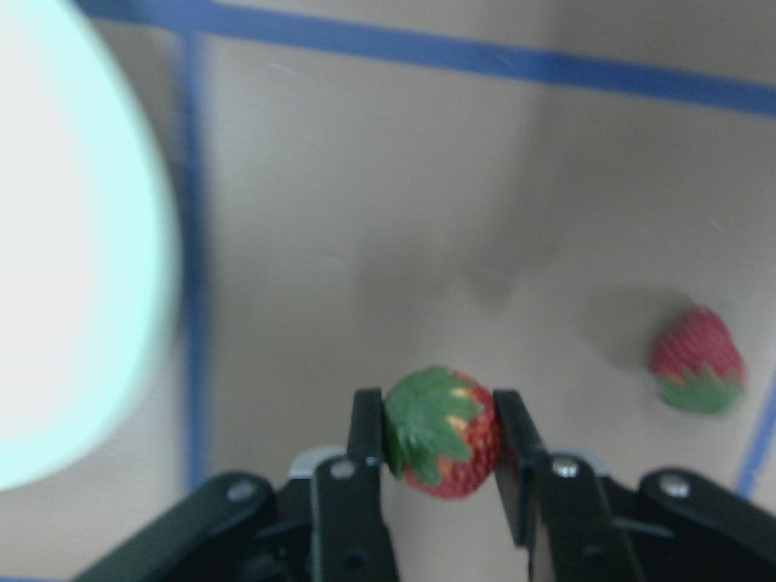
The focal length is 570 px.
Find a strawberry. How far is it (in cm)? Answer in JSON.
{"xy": [443, 435], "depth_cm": 13.0}
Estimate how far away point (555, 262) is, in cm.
21.0
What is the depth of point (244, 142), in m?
0.188
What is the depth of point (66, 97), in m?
0.169
